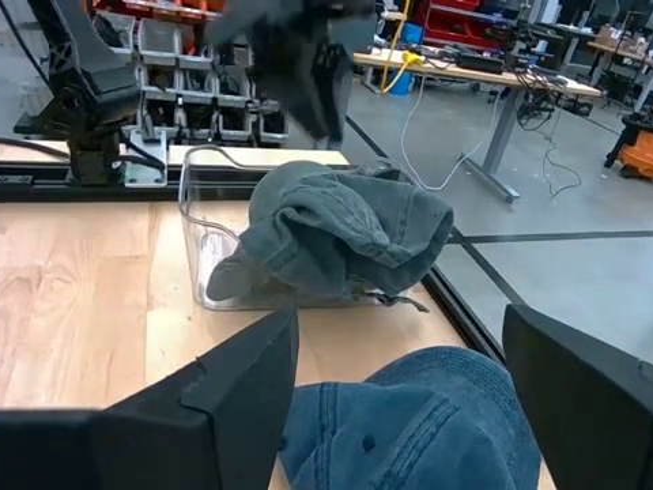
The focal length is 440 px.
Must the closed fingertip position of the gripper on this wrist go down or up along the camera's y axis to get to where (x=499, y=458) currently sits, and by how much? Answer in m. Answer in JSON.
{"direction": "down", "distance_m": 0.118}

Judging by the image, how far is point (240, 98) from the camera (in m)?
2.111

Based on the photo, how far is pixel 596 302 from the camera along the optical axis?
1997mm

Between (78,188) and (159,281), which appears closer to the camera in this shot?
(159,281)

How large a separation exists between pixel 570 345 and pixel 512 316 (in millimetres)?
20

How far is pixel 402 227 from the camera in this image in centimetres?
42.9

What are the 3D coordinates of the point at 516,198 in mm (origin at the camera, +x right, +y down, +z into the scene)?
(1250, -309, 2792)

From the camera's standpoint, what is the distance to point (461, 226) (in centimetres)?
244.4

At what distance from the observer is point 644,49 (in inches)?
181.68

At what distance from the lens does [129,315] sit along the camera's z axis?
0.419 meters

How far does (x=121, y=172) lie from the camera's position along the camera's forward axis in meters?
0.583

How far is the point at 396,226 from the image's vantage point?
430 mm

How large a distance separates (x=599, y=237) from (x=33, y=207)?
2865mm

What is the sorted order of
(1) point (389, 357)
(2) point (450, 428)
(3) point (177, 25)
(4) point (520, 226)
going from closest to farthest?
(2) point (450, 428), (1) point (389, 357), (3) point (177, 25), (4) point (520, 226)

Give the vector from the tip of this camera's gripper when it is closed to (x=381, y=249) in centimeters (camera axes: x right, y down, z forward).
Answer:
(3.1, -1.5, 27.7)

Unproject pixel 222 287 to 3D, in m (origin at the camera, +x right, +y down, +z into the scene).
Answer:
(-0.103, 0.043, 0.445)

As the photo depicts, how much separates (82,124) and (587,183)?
3.637 meters

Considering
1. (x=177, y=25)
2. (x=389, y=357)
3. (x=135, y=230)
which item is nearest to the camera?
(x=389, y=357)

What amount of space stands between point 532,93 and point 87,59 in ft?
8.447

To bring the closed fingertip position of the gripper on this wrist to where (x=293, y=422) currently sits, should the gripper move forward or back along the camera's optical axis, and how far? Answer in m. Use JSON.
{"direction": "forward", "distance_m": 0.189}

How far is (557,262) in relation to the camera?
226.2cm

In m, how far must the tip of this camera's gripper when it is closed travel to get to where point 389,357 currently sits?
0.324

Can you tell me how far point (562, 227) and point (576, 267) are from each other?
0.447 m

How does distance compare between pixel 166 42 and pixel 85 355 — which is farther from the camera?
pixel 166 42

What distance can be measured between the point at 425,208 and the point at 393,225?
0.114 ft

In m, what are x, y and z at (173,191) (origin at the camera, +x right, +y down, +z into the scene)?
(-0.201, -0.071, 0.590)

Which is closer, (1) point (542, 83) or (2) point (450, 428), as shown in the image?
(2) point (450, 428)
